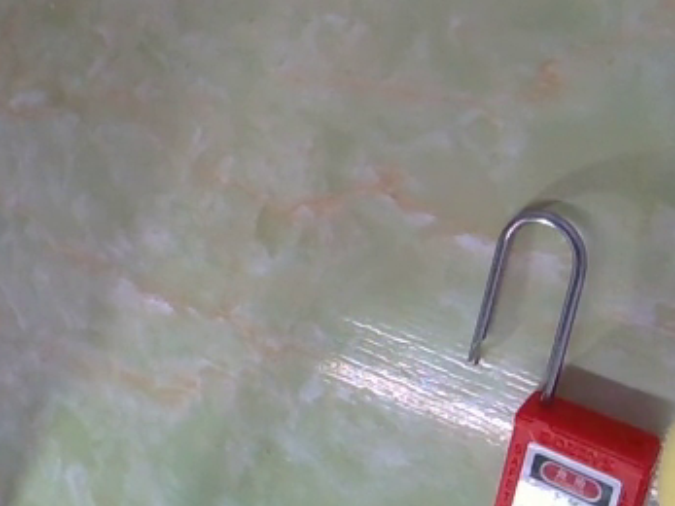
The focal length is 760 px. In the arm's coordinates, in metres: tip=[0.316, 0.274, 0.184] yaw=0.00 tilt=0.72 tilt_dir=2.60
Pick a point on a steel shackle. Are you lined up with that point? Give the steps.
Steel shackle: at (574, 289)
Where the gripper would land if lowered vertically: (614, 242)
Gap right in the picture: about -0.010 m
Gap up in the picture: about -0.014 m
Picture right, in the arm's axes = (cos(yaw), sin(yaw)) = (cos(0.00), sin(0.00)) = (1.000, 0.000)
Picture up, in the arm's axes = (-sin(yaw), cos(yaw)) = (0.000, 1.000)
Move = gap right * picture right + gap up * picture up = -0.010 * (1.000, 0.000) + (-0.014) * (0.000, 1.000) = (-0.010, -0.014) m
New position = tip + move = (0.316, 0.274) + (-0.010, -0.014) = (0.306, 0.260) m
Distance to move = sqrt((-0.010)^2 + (-0.014)^2) = 0.017 m
Lined up (within 0.02 m)? 0.017 < 0.02, so yes
